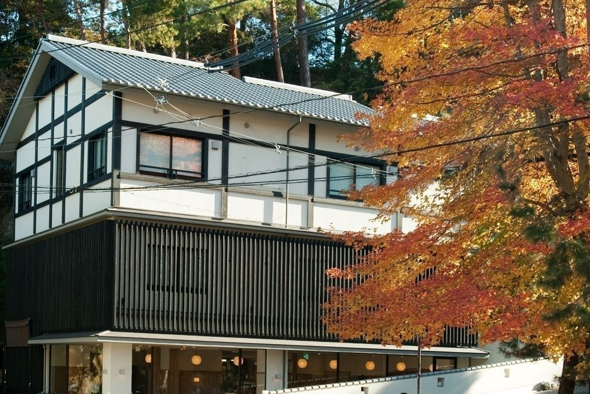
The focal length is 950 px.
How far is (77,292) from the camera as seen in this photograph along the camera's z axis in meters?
28.3

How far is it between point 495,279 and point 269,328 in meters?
14.0

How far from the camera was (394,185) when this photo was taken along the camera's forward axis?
1791 cm

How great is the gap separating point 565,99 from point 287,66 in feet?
120

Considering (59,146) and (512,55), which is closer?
(512,55)

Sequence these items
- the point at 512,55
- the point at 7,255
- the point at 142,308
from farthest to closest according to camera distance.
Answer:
the point at 7,255 > the point at 142,308 > the point at 512,55

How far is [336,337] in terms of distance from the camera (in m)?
30.3

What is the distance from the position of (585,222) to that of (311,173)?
16283 mm

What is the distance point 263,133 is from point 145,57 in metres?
4.95

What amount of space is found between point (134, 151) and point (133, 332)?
5168 mm

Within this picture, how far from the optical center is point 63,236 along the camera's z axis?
97.7 ft

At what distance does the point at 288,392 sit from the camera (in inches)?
1055

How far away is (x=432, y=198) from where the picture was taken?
63.6 feet

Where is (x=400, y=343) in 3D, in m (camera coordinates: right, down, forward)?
(1.98, 2.76, 17.95)

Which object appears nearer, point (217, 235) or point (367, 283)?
point (367, 283)

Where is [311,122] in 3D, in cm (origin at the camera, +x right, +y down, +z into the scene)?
(53, -239, 3076)

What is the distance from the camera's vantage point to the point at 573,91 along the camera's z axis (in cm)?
1542

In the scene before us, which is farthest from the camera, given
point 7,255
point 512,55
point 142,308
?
point 7,255

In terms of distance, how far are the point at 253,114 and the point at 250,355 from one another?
7509mm

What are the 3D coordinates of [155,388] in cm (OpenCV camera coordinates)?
(-419, 576, 2834)

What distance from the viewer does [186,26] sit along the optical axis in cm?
3781

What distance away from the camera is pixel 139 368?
91.7 ft

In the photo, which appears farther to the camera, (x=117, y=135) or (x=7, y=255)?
(x=7, y=255)
